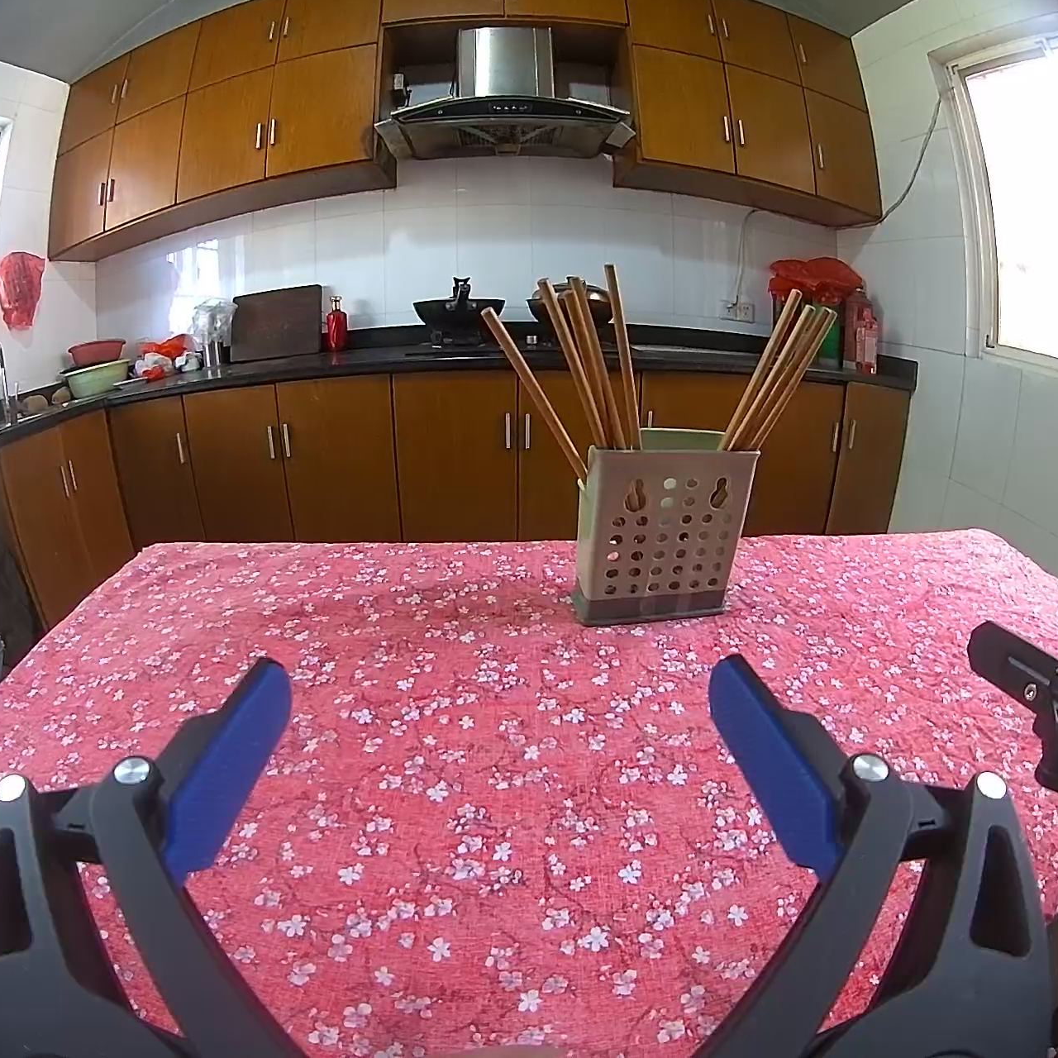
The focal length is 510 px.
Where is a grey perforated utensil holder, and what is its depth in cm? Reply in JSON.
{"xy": [663, 511], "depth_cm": 35.5}
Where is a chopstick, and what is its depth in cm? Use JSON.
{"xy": [512, 350], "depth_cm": 29.3}
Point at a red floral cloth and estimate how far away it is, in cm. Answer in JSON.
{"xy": [498, 828], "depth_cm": 21.6}
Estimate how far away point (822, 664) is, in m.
0.32
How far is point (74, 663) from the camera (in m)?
0.29
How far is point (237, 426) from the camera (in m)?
1.48
